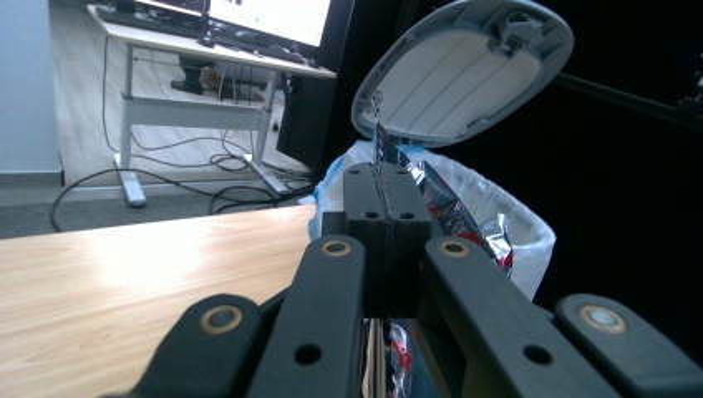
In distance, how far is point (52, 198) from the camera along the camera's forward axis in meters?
1.52

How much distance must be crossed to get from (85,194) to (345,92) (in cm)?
131.8

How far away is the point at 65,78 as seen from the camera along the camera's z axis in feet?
8.98

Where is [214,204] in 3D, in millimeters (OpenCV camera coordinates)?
(-695, 28, 1826)

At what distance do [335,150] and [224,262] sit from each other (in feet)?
5.19

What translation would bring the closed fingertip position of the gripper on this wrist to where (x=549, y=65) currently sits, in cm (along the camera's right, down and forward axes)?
(19.1, -12.8, 24.6)

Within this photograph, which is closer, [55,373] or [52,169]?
[55,373]

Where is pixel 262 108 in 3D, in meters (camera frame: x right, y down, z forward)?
(-0.534, -0.545, 2.163)

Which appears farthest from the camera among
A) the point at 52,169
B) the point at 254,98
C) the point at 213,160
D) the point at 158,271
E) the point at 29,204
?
the point at 254,98

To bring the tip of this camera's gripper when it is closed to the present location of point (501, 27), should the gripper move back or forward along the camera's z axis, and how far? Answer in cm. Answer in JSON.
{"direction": "forward", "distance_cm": 19.0}

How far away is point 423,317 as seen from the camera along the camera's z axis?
8.4cm

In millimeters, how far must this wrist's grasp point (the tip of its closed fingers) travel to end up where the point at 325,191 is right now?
274

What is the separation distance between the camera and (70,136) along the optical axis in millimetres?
1992

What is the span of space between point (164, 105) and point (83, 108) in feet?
3.30

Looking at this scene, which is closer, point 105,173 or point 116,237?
point 116,237

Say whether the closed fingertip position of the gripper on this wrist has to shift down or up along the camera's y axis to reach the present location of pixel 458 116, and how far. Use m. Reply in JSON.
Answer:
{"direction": "up", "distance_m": 0.094}

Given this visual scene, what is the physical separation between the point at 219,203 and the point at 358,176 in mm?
1861

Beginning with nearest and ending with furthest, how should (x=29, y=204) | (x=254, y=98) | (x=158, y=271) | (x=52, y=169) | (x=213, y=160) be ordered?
(x=158, y=271) < (x=29, y=204) < (x=52, y=169) < (x=213, y=160) < (x=254, y=98)

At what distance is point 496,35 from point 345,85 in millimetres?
1638

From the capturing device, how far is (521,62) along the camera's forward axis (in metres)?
0.34

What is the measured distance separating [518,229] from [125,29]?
5.343ft

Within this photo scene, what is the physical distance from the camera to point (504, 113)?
0.42 m

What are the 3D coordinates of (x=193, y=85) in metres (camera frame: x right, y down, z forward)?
(-1.479, -1.062, 3.344)

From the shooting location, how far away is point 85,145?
196.6 cm

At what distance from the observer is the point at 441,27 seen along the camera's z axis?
29.6 centimetres

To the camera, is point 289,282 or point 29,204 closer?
point 289,282

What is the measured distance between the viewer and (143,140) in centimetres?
221.3
